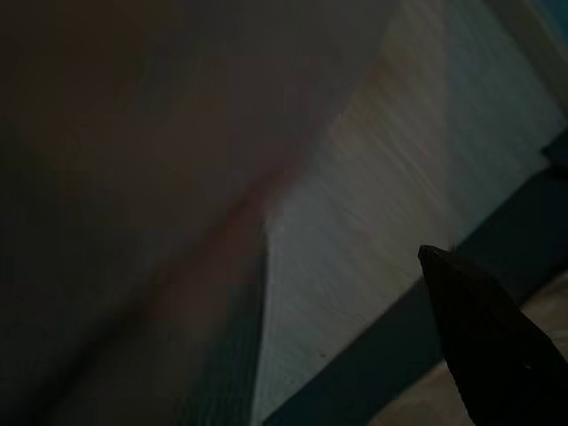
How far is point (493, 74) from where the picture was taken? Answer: 0.672 m
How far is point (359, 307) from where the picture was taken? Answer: 0.707 m
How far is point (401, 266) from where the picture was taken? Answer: 0.702 m
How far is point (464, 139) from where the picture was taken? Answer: 0.674 m
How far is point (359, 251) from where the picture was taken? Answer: 0.693 m
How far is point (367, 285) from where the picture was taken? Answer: 0.710 m
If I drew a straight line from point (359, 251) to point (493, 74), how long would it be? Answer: 0.419 m
